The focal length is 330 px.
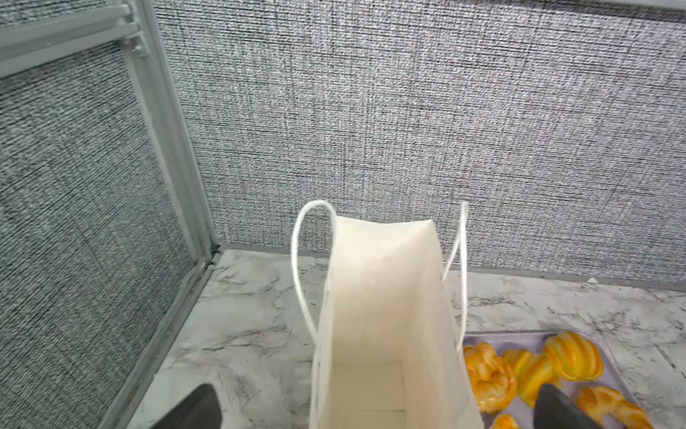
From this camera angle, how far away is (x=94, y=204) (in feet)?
1.489

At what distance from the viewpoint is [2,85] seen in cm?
34.3

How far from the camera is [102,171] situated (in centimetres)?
46.2

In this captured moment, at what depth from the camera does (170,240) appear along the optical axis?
61.7cm

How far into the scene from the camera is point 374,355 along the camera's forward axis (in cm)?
47.1

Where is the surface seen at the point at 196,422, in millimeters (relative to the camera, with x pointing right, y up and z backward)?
(-38, -52, -90)

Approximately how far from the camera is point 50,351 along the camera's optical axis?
1.341ft

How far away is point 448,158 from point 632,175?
326 mm

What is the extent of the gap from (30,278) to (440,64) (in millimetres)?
564

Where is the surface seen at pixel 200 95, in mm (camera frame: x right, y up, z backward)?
(-224, 178, -540)

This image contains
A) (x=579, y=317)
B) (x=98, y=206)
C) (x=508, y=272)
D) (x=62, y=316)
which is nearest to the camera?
(x=62, y=316)

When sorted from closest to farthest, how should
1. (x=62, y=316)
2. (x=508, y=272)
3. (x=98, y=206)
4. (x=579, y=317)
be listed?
(x=62, y=316), (x=98, y=206), (x=579, y=317), (x=508, y=272)

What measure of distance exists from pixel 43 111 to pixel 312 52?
0.322 metres

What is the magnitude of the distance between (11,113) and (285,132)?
1.035 ft

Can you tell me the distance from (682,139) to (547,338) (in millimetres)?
377

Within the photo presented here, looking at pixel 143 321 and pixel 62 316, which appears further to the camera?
pixel 143 321

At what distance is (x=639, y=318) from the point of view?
0.546 m

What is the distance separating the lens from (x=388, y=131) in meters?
0.544

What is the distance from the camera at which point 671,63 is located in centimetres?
42.7

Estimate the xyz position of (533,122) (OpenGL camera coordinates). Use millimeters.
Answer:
(313, 140, -505)

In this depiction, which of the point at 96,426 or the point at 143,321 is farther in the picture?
the point at 143,321

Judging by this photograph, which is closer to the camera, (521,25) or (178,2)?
(521,25)

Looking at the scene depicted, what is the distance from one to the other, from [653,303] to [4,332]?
96.1 centimetres
